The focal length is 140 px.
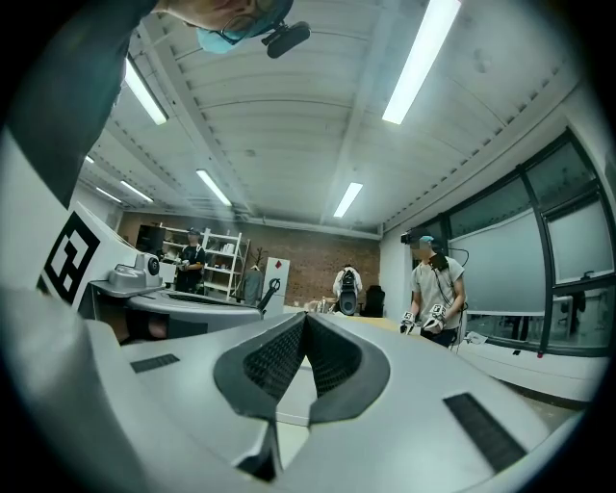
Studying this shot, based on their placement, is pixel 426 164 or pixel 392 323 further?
pixel 426 164

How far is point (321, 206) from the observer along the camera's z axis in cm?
338.1

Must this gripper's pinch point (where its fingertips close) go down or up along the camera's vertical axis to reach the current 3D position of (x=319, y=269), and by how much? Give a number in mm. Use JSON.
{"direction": "down", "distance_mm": 649}

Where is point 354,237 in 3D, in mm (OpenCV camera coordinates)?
(1331, -153, 4061)

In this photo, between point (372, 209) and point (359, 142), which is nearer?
point (359, 142)

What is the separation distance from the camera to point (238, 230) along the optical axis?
3.962 m

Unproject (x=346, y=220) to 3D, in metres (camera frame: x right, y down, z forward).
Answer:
(1.074, -0.604, 3.939)

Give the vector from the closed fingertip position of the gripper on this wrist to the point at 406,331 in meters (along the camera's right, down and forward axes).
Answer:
(0.774, 0.643, 0.796)

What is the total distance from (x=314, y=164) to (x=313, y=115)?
0.811m

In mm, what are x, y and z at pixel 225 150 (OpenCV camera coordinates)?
(-1309, -1458, 1895)

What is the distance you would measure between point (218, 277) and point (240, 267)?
28.12 inches

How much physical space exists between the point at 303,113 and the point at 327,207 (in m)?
1.882

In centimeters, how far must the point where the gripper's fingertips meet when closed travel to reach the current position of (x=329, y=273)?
379.7

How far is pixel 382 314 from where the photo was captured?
3159 mm

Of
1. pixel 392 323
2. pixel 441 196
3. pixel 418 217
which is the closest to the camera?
pixel 392 323

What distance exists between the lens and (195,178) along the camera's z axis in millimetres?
2603

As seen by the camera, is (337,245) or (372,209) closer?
(372,209)

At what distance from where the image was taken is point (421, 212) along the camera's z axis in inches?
93.81

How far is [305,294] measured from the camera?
11.903 ft

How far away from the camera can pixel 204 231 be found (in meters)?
3.483

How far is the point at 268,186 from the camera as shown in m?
2.810

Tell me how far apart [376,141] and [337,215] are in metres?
1.619

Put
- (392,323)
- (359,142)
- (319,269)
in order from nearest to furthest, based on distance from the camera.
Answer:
(392,323) < (359,142) < (319,269)

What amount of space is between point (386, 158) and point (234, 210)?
11.919 ft

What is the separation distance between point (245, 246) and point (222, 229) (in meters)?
0.956

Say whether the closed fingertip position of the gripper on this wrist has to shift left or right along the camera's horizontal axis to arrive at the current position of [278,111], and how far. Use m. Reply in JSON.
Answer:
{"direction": "left", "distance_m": 0.326}

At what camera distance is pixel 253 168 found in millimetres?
2298
